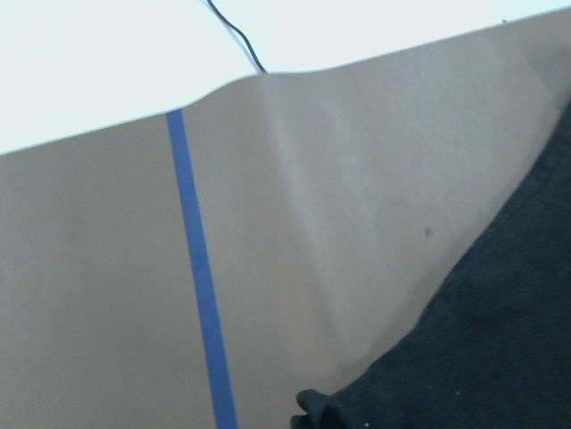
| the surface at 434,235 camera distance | 0.218 m. |
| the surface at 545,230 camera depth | 0.208 m. |
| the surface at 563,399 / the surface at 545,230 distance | 0.079 m. |
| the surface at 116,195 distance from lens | 0.241 m. |
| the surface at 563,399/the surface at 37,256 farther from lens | The surface at 37,256. |
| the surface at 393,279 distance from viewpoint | 0.211 m. |
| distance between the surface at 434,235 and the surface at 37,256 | 0.217 m. |
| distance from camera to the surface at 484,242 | 0.210 m. |
